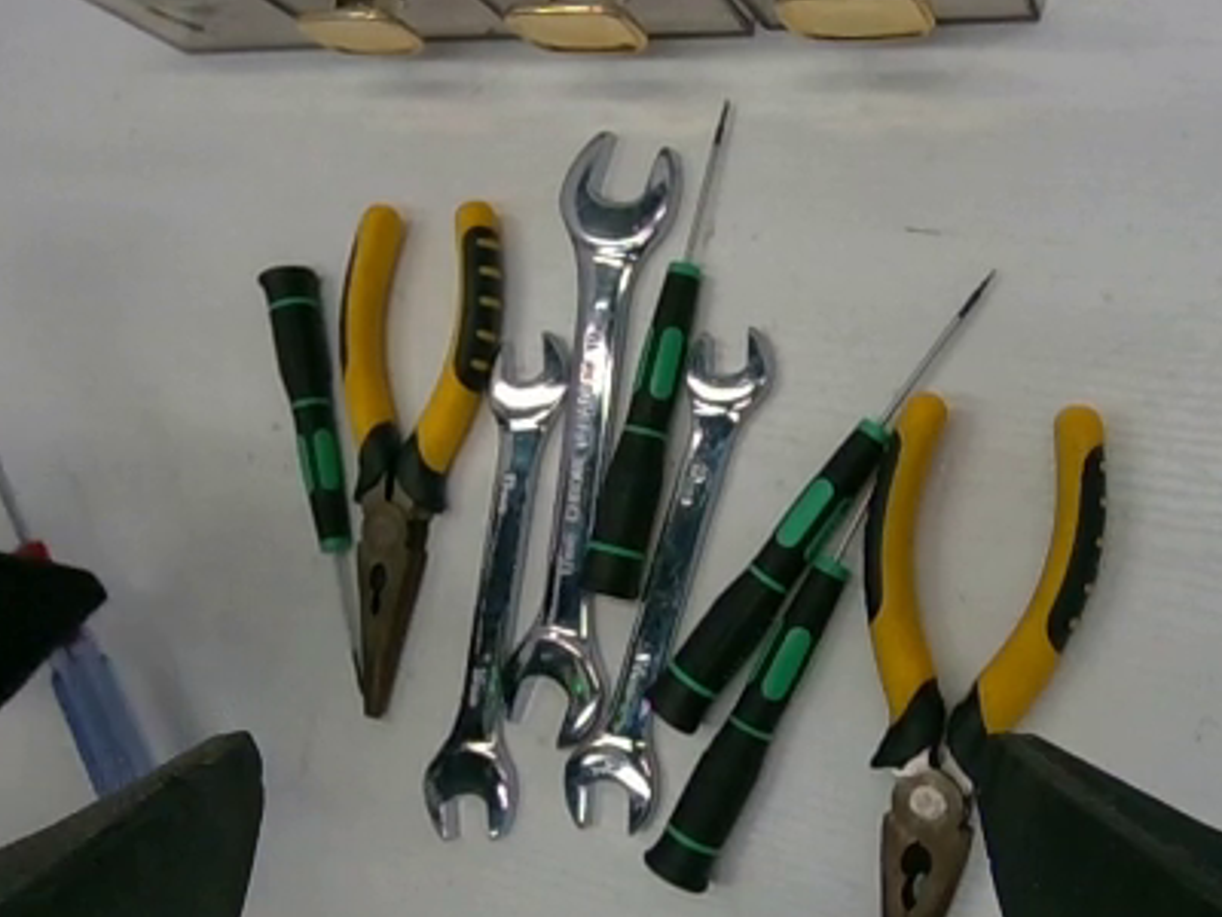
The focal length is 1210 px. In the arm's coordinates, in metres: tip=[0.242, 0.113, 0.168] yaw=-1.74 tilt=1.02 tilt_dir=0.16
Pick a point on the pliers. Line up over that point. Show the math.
Pliers: at (936, 744)
Spot straight below the gripper: (939, 728)
Offset right in the image ~ -0.002 m
Offset up in the image ~ -0.004 m
Image right, in the arm's axes = (cos(yaw), sin(yaw)) = (cos(-1.74), sin(-1.74)) = (-0.168, -0.986)
Image up, in the arm's axes = (-sin(yaw), cos(yaw)) = (0.986, -0.168)
Move = offset right * image right + offset up * image up = -0.002 * (-0.168, -0.986) + (-0.004) * (0.986, -0.168) = (-0.004, 0.003) m
Target = tip + move = (0.242, 0.113) + (-0.004, 0.003) = (0.238, 0.116) m
Distance to move = sqrt((-0.004)**2 + 0.003**2) = 0.005 m
Lined up to begin with (within 0.02 m)? 0.005 < 0.02, so yes
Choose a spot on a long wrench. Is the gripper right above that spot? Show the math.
Long wrench: at (609, 233)
Spot straight below the gripper: (939, 728)
Offset right in the image ~ -0.094 m
Offset up in the image ~ 0.147 m
Image right, in the arm's axes = (cos(yaw), sin(yaw)) = (cos(-1.74), sin(-1.74)) = (-0.168, -0.986)
Image up, in the arm's axes = (-sin(yaw), cos(yaw)) = (0.986, -0.168)
Move = offset right * image right + offset up * image up = -0.094 * (-0.168, -0.986) + 0.147 * (0.986, -0.168) = (0.161, 0.068) m
Target = tip + move = (0.242, 0.113) + (0.161, 0.068) = (0.403, 0.181) m
Distance to move = sqrt(0.161**2 + 0.068**2) = 0.175 m
Lined up (within 0.02 m)? 0.175 >= 0.02, so no
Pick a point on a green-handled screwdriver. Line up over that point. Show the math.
Green-handled screwdriver: at (630, 490)
Spot straight below the gripper: (939, 728)
Offset right in the image ~ -0.086 m
Offset up in the image ~ 0.068 m
Image right, in the arm's axes = (cos(yaw), sin(yaw)) = (cos(-1.74), sin(-1.74)) = (-0.168, -0.986)
Image up, in the arm's axes = (-sin(yaw), cos(yaw)) = (0.986, -0.168)
Move = offset right * image right + offset up * image up = -0.086 * (-0.168, -0.986) + 0.068 * (0.986, -0.168) = (0.081, 0.073) m
Target = tip + move = (0.242, 0.113) + (0.081, 0.073) = (0.323, 0.186) m
Distance to move = sqrt(0.081**2 + 0.073**2) = 0.109 m
Lined up to begin with (within 0.02 m)? 0.109 >= 0.02, so no
